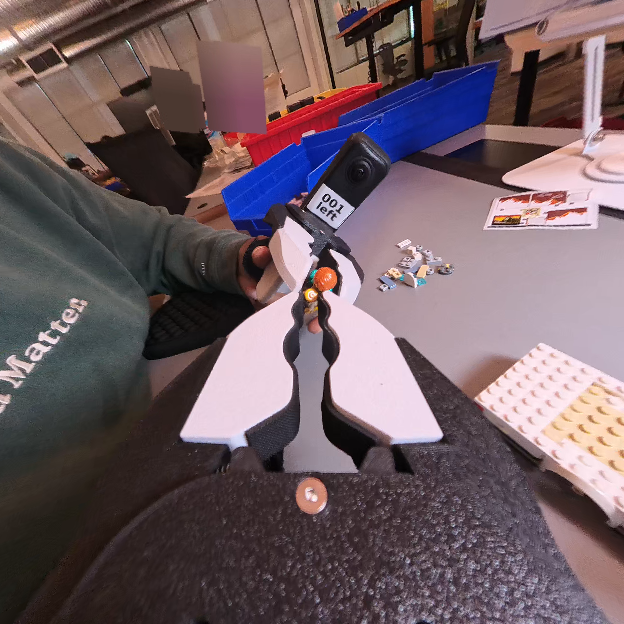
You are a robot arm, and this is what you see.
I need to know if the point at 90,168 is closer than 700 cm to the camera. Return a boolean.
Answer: true
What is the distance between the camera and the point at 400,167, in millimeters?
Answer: 564 mm
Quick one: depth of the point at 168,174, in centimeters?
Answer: 117.2 cm
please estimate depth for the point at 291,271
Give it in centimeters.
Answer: 14.9 cm
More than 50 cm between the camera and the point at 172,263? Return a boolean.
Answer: false
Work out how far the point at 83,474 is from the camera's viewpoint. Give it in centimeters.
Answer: 20.1 cm
